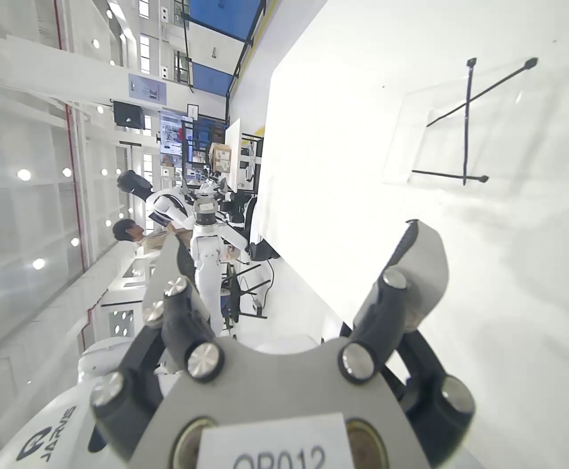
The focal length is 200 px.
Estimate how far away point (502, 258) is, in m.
0.167
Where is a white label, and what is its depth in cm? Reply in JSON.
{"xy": [303, 442], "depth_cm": 4.3}
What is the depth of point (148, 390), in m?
0.066
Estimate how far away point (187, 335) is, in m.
0.067
